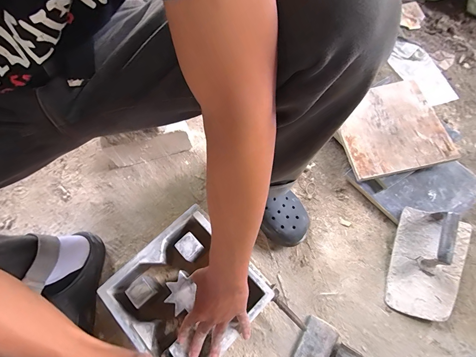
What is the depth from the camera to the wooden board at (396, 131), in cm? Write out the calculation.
Edges: (338, 142), (438, 117)
Actual span across the view ≈ 26.0 cm
Apparent span = √((438 − 338)² + (142 − 117)²) = 103 px
Focal length ≈ 270 px
Depth = focal length × actual span / apparent span = 270 × 26.0 / 103 = 68.2 cm
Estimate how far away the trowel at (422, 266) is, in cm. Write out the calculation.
Edges: (439, 212), (414, 317)
Actual span across the view ≈ 22.9 cm
Apparent span = √((439 − 414)² + (317 − 212)²) = 108 px
Depth = focal length × actual span / apparent span = 270 × 22.9 / 108 = 57.2 cm
